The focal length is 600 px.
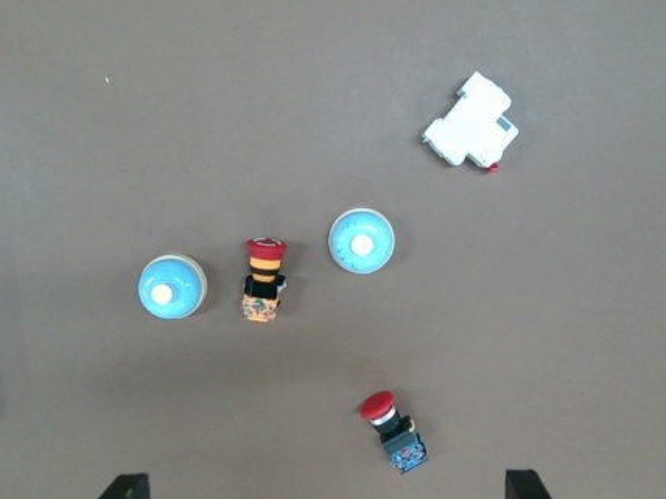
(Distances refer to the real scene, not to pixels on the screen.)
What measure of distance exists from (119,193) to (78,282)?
0.329 ft

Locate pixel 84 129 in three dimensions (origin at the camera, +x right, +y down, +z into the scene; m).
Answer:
(-0.239, -0.115, 0.596)

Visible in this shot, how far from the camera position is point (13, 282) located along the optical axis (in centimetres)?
62.1

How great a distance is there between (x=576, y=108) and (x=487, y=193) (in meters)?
0.117

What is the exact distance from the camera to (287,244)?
1.977ft

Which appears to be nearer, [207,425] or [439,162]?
[439,162]

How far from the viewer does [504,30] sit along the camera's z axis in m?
0.561

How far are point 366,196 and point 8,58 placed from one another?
1.197 feet

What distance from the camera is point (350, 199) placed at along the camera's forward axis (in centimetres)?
59.3

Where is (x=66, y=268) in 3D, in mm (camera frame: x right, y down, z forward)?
(-267, 19, 617)

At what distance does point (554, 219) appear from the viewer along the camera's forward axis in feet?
1.917

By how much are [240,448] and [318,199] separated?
0.275 metres

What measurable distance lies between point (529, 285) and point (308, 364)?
9.39 inches

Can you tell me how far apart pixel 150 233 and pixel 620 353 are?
492 millimetres

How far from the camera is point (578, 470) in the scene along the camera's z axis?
0.620 metres

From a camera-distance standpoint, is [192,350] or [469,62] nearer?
[469,62]

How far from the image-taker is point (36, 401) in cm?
63.9

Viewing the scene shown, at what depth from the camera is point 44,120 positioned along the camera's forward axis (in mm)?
597

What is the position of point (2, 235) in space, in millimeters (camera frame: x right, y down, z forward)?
(-328, -14, 615)

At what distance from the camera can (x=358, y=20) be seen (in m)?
0.568

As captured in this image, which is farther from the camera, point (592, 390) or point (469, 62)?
point (592, 390)
